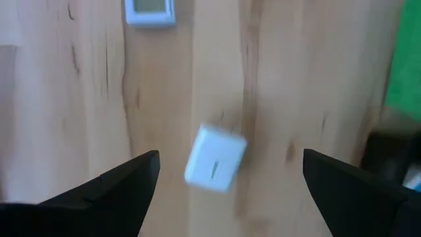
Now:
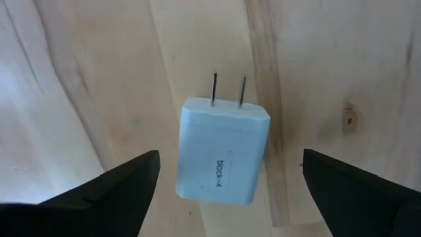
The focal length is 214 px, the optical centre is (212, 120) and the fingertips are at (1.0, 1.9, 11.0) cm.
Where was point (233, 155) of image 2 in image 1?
[222, 162]
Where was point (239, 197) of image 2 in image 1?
[222, 186]
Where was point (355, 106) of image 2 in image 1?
[294, 145]
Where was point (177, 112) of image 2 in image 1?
[193, 129]
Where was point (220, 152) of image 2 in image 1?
[216, 158]
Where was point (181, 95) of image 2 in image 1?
[197, 119]
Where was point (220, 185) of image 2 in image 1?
[212, 177]
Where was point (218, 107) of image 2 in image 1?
[219, 132]
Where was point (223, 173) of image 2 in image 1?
[216, 170]
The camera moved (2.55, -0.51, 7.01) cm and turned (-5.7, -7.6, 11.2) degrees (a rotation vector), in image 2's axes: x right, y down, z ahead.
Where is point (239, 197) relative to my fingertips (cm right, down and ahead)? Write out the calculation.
Same point in image 1: (222, 186)
Lens distortion: small
Without the rotation = (222, 186) rotated by (5.7, 7.6, -11.2) degrees = (261, 159)
Disparity in y = 159 − 197 = -38 px
Pixels from centre = 159 − 120 = 39 px
Depth = (focal length × move down − pixels from centre × move ahead) ÷ disparity = (214 × (-0.51) − 39 × 7.01) ÷ (-38) = (-109.14 − 273.39) ÷ (-38) = -382.53 ÷ (-38) = 10.1 cm
Right of the camera = (x − centre x) × depth ÷ focal length = (239 − 212) × 10.1 ÷ 214 = 1.3 cm
Down from the camera = (y − centre y) × depth ÷ focal length = (197 − 120) × 10.1 ÷ 214 = 3.6 cm
Offset = (right, down, depth) − fingertips = (1.3, 3.6, 10.1) − (1.0, 1.9, 11.0) = (0.3, 1.7, -0.9) cm
Between the fingers? maybe
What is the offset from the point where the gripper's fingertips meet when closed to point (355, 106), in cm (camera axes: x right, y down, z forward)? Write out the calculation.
Same point in image 1: (294, 145)
Lens distortion: small, but the parallax is too slight for a reliable depth
Depth ≈ 11.1 cm
Right of the camera = (x − centre x) × depth ÷ focal length = (355 − 212) × 11.1 ÷ 214 = 7.4 cm
Down from the camera = (y − centre y) × depth ÷ focal length = (106 − 120) × 11.1 ÷ 214 = -0.7 cm
Offset = (right, down, depth) − fingertips = (7.4, -0.7, 11.1) − (1.0, 1.9, 11.0) = (6.4, -2.6, 0.1) cm
Between the fingers? no
